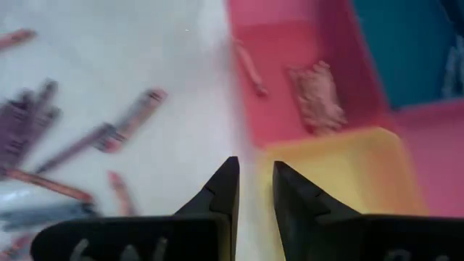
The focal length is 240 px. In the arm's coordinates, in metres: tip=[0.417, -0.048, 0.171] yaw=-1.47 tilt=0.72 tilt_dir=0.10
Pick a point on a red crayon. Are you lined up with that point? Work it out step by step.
Red crayon: at (13, 38)
Where the gripper would land if lowered straight down: (242, 198)
Offset right in the picture ~ -0.280 m
Offset up in the picture ~ 0.185 m
Picture right, in the arm's axes = (cos(yaw), sin(yaw)) = (cos(-1.47), sin(-1.47)) = (0.101, -0.995)
Picture up, in the arm's axes = (-sin(yaw), cos(yaw)) = (0.995, 0.101)
Move = offset right * picture right + offset up * picture up = -0.280 * (0.101, -0.995) + 0.185 * (0.995, 0.101) = (0.156, 0.297) m
New position = tip + move = (0.417, -0.048) + (0.156, 0.297) = (0.573, 0.249) m
Length of the move = sqrt(0.156**2 + 0.297**2) = 0.335 m
Lined up (within 0.02 m)? 0.335 >= 0.02, so no
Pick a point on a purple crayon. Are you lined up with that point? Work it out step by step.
Purple crayon: at (94, 136)
Where the gripper would land if lowered straight down: (242, 198)
Offset right in the picture ~ -0.162 m
Offset up in the picture ~ 0.064 m
Picture right, in the arm's axes = (cos(yaw), sin(yaw)) = (cos(-1.47), sin(-1.47)) = (0.101, -0.995)
Picture up, in the arm's axes = (-sin(yaw), cos(yaw)) = (0.995, 0.101)
Move = offset right * picture right + offset up * picture up = -0.162 * (0.101, -0.995) + 0.064 * (0.995, 0.101) = (0.047, 0.168) m
New position = tip + move = (0.417, -0.048) + (0.047, 0.168) = (0.464, 0.120) m
Length of the move = sqrt(0.047**2 + 0.168**2) = 0.174 m
Lined up (within 0.02 m)? 0.174 >= 0.02, so no
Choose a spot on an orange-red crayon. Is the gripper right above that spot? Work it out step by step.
Orange-red crayon: at (69, 191)
Where the gripper would land if lowered straight down: (242, 198)
Offset right in the picture ~ -0.176 m
Offset up in the picture ~ 0.005 m
Picture right, in the arm's axes = (cos(yaw), sin(yaw)) = (cos(-1.47), sin(-1.47)) = (0.101, -0.995)
Picture up, in the arm's axes = (-sin(yaw), cos(yaw)) = (0.995, 0.101)
Move = offset right * picture right + offset up * picture up = -0.176 * (0.101, -0.995) + 0.005 * (0.995, 0.101) = (-0.013, 0.176) m
New position = tip + move = (0.417, -0.048) + (-0.013, 0.176) = (0.404, 0.128) m
Length of the move = sqrt((-0.013)**2 + 0.176**2) = 0.176 m
Lined up (within 0.02 m)? 0.176 >= 0.02, so no
